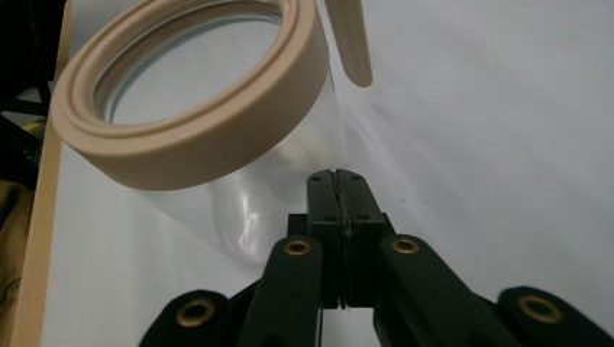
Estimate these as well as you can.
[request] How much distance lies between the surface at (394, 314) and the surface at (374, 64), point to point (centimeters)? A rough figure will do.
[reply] 17 centimeters.
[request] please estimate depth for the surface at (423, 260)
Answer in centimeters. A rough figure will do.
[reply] 6 centimeters.
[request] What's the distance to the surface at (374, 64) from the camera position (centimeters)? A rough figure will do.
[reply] 20 centimeters.
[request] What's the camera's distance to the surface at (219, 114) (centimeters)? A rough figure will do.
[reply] 8 centimeters.
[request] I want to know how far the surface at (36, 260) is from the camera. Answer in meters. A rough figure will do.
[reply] 0.19 meters.
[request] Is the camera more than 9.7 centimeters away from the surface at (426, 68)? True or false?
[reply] True.
